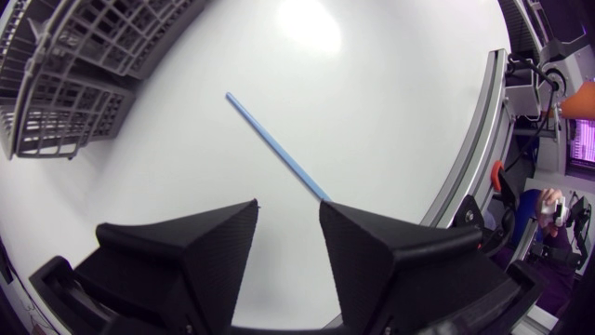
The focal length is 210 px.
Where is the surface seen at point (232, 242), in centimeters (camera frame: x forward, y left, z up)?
(7.3, 2.1, -3.5)

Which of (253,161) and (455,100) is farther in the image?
(455,100)

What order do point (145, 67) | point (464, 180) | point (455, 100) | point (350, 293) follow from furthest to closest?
point (455, 100) > point (464, 180) > point (145, 67) > point (350, 293)

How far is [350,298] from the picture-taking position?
0.061 metres

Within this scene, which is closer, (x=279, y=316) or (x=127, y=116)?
(x=127, y=116)

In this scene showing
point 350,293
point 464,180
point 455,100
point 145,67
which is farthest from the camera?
point 455,100

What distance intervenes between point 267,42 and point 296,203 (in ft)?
0.453

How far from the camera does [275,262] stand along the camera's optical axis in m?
0.178

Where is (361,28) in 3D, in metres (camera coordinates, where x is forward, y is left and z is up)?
(0.170, -0.070, 0.119)

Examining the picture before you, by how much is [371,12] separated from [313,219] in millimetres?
212

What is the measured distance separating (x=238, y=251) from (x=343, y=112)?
13.9 centimetres

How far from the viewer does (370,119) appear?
0.587 ft

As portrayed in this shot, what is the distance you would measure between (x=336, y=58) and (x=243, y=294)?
244mm

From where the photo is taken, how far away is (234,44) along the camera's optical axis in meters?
0.154

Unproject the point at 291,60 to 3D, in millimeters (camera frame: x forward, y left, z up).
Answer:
(163, -2, 76)

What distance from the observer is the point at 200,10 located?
0.142 m

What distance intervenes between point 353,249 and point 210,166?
0.433ft

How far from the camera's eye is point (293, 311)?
18.7cm

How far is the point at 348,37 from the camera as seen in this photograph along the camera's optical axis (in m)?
0.169

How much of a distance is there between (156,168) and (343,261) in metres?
0.159

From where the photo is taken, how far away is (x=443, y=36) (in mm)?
189

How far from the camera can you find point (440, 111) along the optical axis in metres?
0.194
